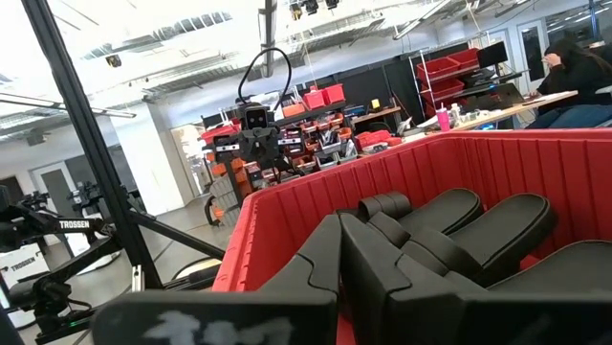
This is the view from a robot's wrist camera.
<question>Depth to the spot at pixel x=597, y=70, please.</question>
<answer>2.516 meters</answer>
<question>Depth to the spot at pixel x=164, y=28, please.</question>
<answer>3.589 meters</answer>
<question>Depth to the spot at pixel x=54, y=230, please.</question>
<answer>0.673 meters</answer>
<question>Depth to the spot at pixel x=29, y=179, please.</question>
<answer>4.736 meters</answer>
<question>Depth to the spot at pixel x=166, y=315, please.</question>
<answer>0.035 meters</answer>
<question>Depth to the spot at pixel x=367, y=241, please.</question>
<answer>0.082 meters</answer>
